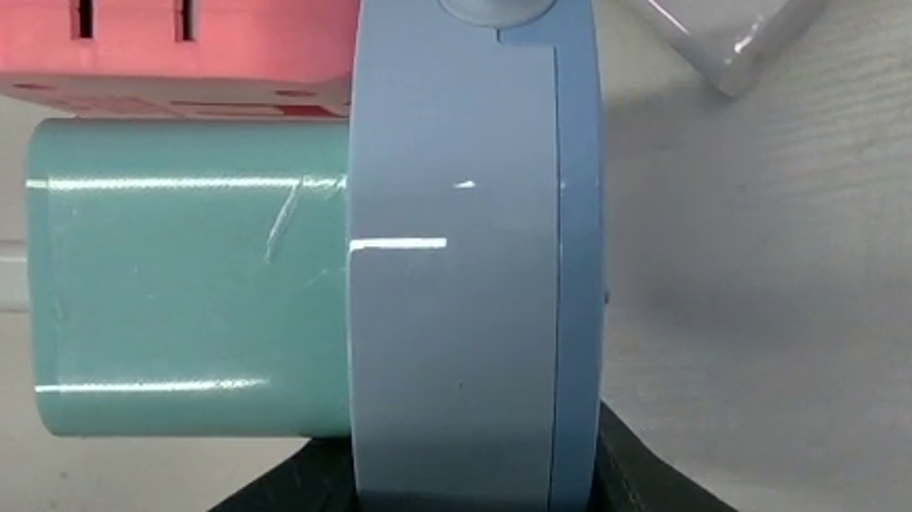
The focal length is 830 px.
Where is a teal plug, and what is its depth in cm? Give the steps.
Position in the image: (184, 241)
Opposite edges: (188, 123), (188, 435)
Apparent span = 435 − 123 = 312 px
Real span ≈ 3.9 cm
Depth = focal length × real span / apparent span = 830 × 3.9 / 312 = 10.4 cm
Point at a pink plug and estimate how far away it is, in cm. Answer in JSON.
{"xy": [72, 26], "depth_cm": 10.1}
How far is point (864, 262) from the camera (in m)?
0.188
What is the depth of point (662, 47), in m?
0.204
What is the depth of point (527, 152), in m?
0.089
